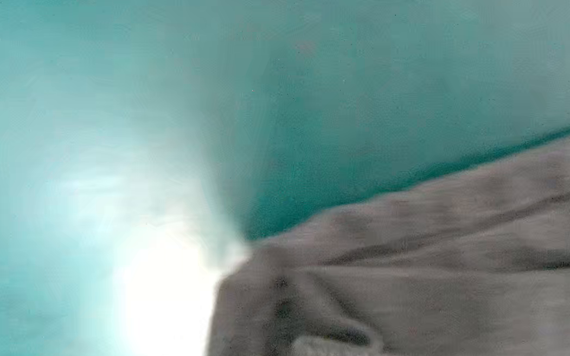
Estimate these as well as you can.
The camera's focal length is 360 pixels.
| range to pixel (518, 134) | 115 millimeters. |
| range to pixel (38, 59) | 114 millimeters. |
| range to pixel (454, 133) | 115 millimeters. |
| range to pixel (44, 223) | 124 millimeters. |
